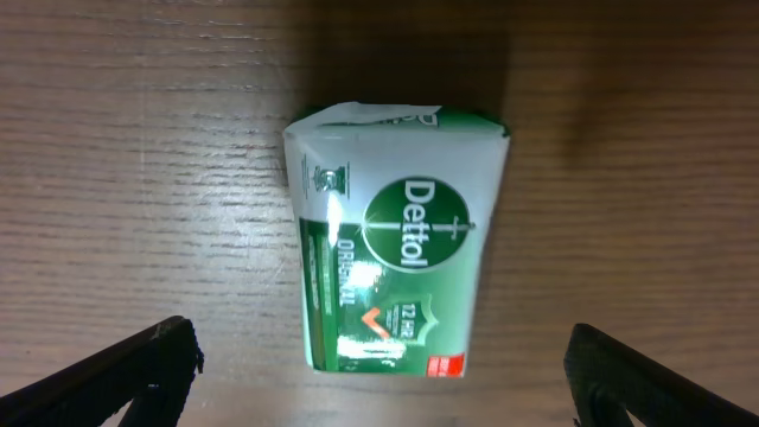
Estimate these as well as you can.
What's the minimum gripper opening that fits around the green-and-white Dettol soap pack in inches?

Approx. 2.0 inches.

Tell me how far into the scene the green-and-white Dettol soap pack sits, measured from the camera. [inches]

Approx. 3.6 inches.

